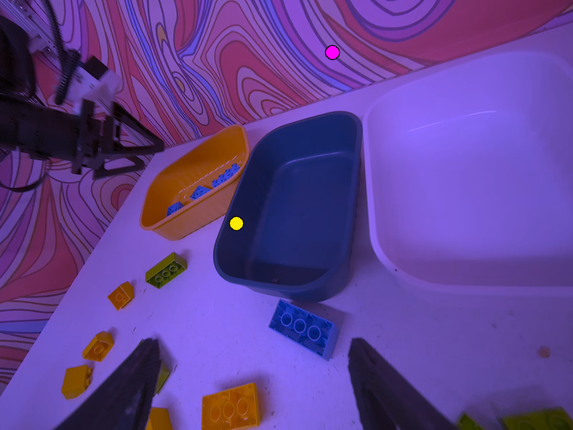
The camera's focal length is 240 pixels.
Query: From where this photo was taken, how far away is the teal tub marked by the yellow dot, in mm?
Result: 330
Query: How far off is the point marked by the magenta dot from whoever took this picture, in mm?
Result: 467
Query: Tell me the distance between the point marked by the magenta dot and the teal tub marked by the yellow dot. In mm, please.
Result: 360
